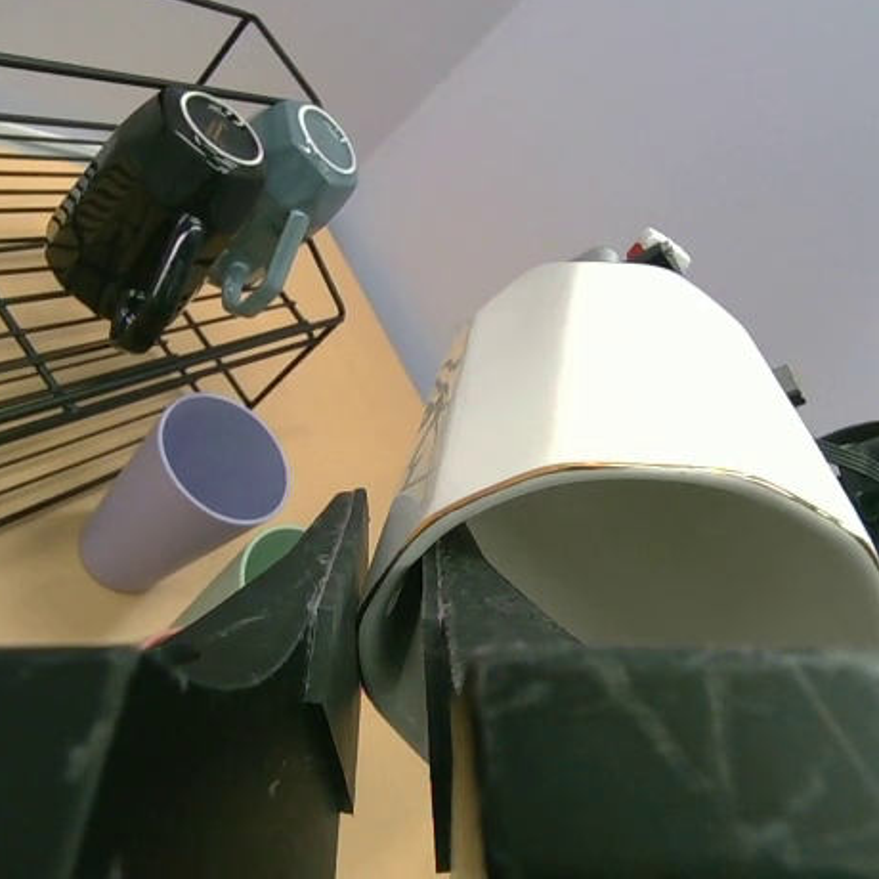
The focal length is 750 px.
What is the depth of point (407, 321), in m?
0.90
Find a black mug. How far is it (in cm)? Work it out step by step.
Position in the image: (138, 234)
Edge pixels: (88, 304), (228, 108)
Span in pixels = √((228 − 88)² + (304 − 108)²) = 241 px
Actual span ≈ 12.5 cm
Distance from the camera = focal length × actual span / span in pixels = 750 × 12.5 / 241 = 38.9 cm
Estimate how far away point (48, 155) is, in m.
0.63
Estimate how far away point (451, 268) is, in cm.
86.3
